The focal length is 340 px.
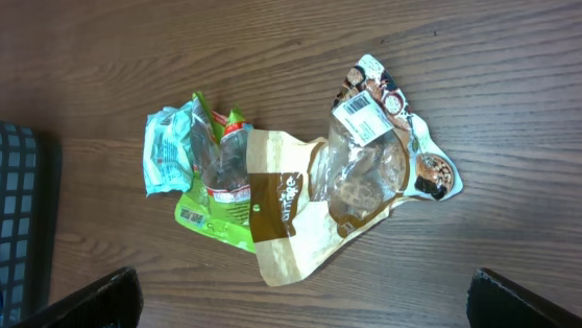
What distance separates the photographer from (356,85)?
1.059ft

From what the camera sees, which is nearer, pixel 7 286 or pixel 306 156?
pixel 306 156

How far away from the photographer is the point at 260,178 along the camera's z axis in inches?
14.02

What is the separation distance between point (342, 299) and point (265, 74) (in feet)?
0.896

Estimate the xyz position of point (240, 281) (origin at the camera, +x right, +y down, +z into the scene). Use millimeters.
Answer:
(-62, 144, 419)

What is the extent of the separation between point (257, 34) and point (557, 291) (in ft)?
1.330

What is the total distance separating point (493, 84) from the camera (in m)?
0.299

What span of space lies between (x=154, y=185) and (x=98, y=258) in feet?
0.675

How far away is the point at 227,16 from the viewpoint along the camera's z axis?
1.469ft

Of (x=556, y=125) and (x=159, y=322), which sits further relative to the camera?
(x=159, y=322)

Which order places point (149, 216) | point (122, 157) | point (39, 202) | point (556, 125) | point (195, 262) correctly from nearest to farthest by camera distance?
1. point (556, 125)
2. point (195, 262)
3. point (149, 216)
4. point (122, 157)
5. point (39, 202)

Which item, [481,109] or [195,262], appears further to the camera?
[195,262]

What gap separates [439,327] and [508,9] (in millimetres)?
298

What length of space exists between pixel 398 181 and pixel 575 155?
0.469 feet

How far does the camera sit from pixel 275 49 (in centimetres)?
41.0

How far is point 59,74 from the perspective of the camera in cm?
62.8

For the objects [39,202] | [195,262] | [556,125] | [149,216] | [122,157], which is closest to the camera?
[556,125]

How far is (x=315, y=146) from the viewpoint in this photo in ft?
1.152

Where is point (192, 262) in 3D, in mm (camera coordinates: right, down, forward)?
(-131, 132, 457)

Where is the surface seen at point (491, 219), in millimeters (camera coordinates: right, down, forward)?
(180, 50, 295)

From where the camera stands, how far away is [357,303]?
34.9cm

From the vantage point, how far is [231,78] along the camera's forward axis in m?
0.441

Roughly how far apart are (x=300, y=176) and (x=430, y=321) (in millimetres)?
186
